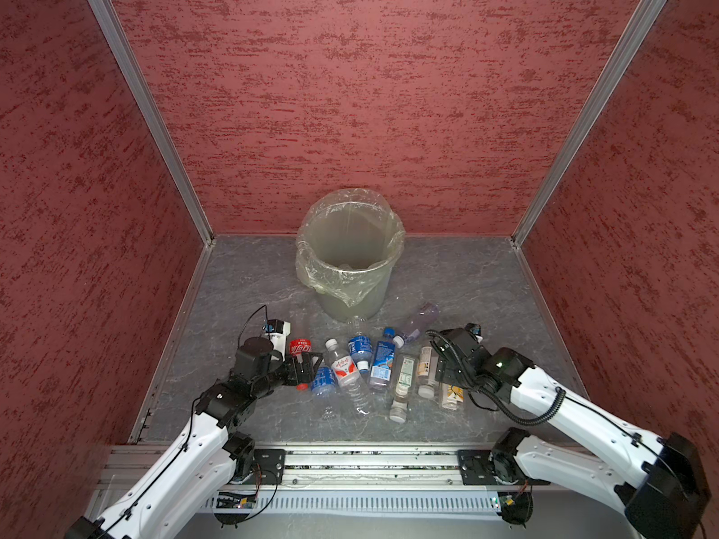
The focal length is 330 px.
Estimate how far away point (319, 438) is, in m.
0.804
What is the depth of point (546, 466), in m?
0.586
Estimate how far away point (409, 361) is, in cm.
86.7
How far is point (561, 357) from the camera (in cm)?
97.3
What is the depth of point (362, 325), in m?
1.004
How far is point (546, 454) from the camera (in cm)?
59.7
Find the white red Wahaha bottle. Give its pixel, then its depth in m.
(344, 368), 0.852 m
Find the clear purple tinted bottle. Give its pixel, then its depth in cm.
(427, 315), 100.7 cm
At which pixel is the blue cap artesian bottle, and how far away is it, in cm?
(384, 352), 87.8 cm
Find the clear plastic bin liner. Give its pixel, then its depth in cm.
(347, 237), 100.6 cm
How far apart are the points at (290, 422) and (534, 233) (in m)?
1.039
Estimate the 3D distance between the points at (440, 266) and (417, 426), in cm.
54.6
